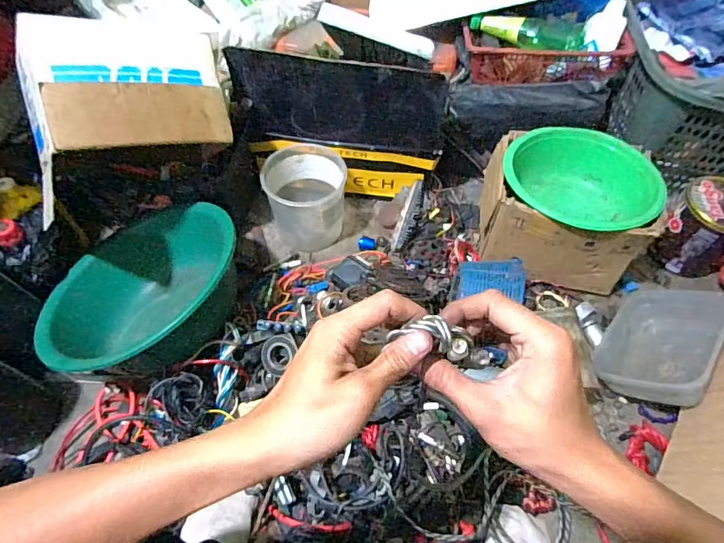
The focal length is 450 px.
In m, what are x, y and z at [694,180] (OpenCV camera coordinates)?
(0.679, -0.187, 0.924)

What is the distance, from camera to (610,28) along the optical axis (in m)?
0.91

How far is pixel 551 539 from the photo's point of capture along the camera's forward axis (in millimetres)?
684

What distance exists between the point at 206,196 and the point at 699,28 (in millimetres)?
1106

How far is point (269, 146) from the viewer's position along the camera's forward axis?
0.97 meters

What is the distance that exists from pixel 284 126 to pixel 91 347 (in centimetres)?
55.6

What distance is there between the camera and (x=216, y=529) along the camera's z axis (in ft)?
2.14

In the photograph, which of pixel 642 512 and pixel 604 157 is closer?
pixel 642 512

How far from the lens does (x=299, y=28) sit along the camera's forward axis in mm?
999

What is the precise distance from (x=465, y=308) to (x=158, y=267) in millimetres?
794

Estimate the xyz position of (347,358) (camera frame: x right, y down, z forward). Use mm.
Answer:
(-9, 53, 278)

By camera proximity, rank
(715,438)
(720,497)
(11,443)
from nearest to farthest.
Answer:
(720,497) → (715,438) → (11,443)

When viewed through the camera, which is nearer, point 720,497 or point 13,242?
point 720,497

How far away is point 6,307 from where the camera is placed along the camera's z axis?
75.3cm

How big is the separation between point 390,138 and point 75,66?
21.53 inches

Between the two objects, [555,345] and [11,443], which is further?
[11,443]

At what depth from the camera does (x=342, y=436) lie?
256mm

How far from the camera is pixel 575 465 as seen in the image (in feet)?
0.86

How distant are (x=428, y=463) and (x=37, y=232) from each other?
0.76 m

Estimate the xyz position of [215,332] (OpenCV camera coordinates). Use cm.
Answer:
(-26.7, 11.2, 82.8)

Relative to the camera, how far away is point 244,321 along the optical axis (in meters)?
0.81

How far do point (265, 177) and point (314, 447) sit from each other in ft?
2.51

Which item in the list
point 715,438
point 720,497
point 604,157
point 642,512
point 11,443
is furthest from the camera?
point 604,157
